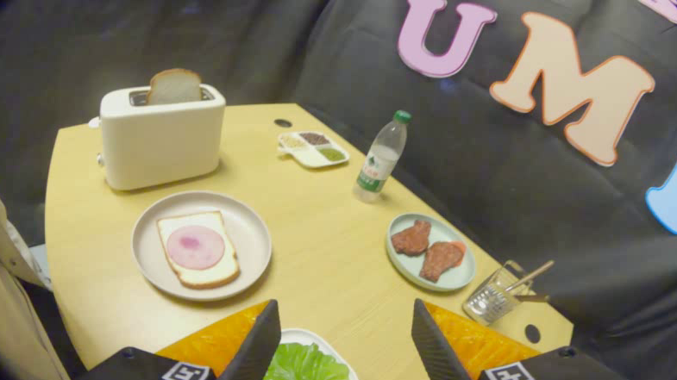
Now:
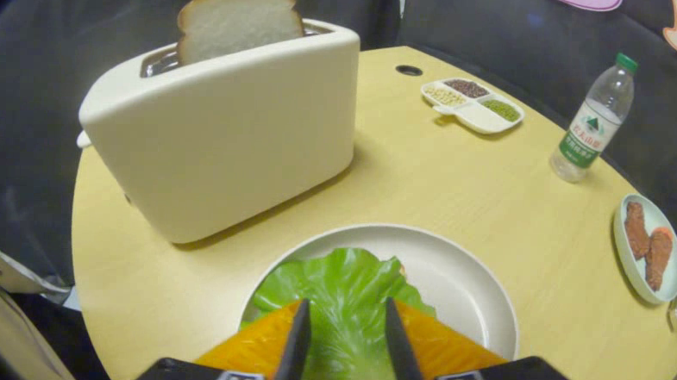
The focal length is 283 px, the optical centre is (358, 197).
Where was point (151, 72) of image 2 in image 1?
[133, 103]
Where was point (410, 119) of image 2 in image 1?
[263, 153]
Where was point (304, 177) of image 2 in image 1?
[188, 170]
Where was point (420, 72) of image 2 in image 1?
[290, 124]
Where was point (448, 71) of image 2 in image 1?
[311, 126]
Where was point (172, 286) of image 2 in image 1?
[110, 211]
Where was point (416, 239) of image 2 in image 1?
[229, 203]
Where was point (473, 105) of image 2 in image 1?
[309, 150]
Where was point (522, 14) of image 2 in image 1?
[381, 83]
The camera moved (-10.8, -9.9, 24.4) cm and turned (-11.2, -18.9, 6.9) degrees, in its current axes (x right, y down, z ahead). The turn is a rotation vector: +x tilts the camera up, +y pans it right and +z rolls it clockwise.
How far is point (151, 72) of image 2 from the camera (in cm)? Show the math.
In image 1: (133, 103)
Lens distortion: too large to triangulate
Depth ≈ 14.9 cm
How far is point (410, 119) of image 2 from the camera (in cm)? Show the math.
In image 1: (263, 153)
Lens distortion: too large to triangulate
Depth ≈ 39.3 cm
